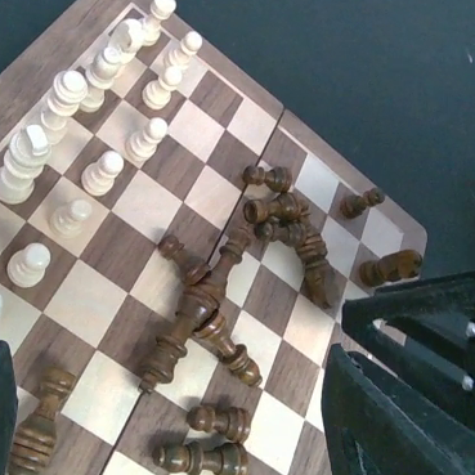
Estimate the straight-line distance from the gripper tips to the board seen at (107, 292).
5.8 in

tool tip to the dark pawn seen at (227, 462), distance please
6.0 in

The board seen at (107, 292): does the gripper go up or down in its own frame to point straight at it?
down

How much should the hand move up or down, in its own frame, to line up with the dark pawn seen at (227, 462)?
down 5.1 in

